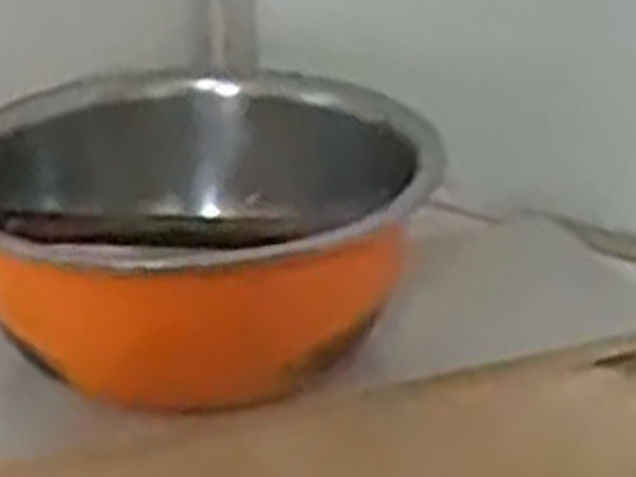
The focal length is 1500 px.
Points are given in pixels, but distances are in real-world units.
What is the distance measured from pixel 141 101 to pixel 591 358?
8.62 inches

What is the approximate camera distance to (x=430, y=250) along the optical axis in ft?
2.225

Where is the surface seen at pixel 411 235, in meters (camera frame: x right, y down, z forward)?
(0.041, -0.001, 0.671)

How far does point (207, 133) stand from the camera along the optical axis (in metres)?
0.614

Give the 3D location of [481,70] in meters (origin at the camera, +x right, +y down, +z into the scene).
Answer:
(0.090, -0.093, 0.841)

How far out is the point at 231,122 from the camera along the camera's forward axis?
0.609 m

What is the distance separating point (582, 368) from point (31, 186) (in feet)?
0.743

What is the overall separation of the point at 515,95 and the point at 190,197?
293 mm

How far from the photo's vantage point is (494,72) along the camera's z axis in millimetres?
843

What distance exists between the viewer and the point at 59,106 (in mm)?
613

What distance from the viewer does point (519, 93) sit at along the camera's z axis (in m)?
0.853

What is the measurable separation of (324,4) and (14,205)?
0.272 m

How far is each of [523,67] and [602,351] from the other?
0.295 metres

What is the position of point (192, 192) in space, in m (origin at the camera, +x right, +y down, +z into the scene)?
(-0.052, -0.019, 0.619)

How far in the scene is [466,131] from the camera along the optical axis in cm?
85.4

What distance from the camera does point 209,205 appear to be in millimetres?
610

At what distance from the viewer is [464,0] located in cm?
82.0
